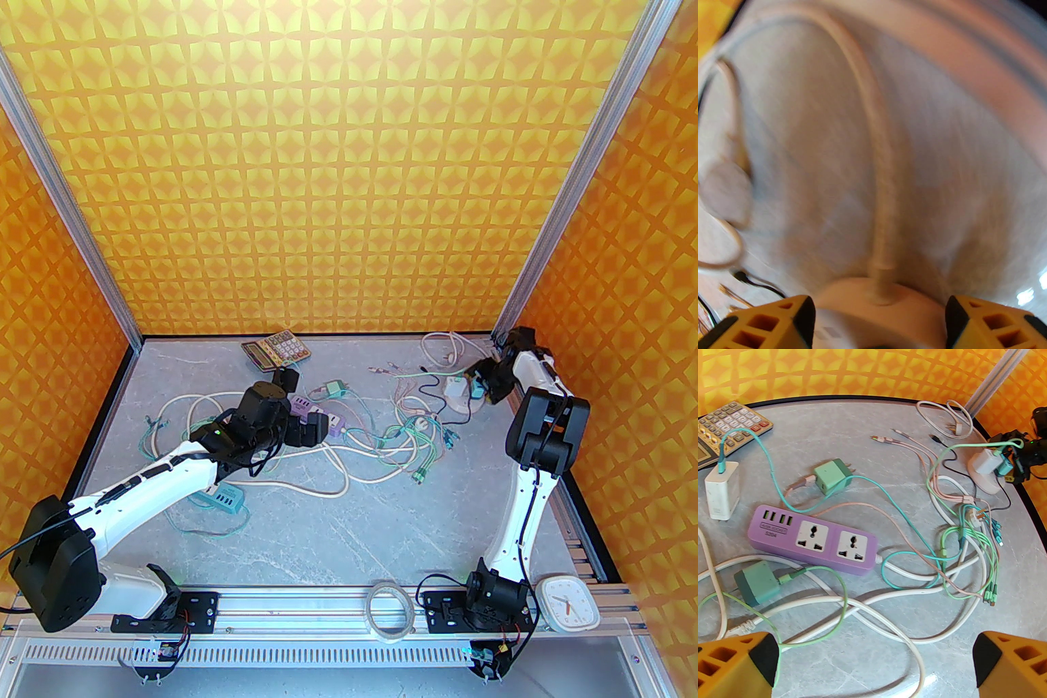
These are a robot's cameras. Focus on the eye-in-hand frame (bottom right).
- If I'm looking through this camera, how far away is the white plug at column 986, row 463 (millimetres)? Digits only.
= 432
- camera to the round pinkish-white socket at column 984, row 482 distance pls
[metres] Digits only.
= 0.455
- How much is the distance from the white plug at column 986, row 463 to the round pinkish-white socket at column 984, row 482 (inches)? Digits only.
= 1.8
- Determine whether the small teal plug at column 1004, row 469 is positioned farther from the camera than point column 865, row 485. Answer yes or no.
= yes
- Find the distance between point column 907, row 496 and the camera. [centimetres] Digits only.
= 37.8
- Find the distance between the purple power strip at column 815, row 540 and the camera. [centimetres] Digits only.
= 26.6
